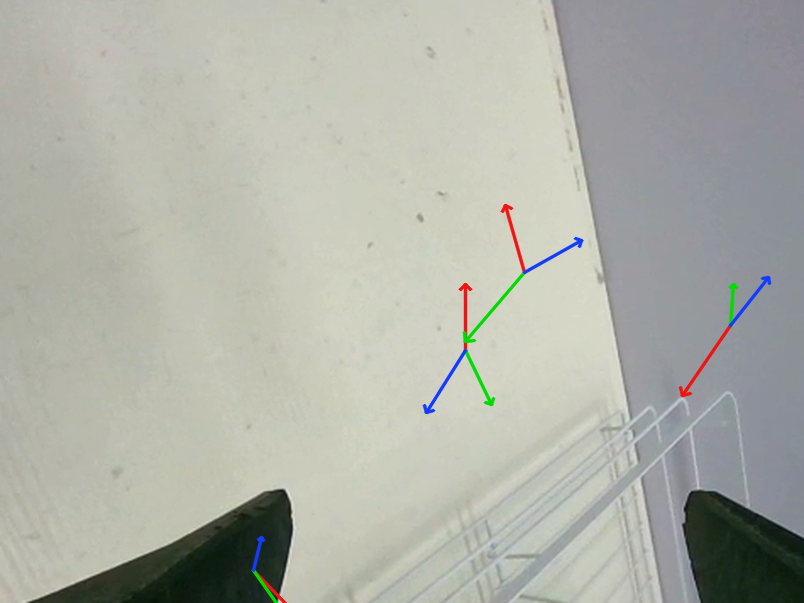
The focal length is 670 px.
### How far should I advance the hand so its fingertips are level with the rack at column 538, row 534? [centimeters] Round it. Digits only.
19

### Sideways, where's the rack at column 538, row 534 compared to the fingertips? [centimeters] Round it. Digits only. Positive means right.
4

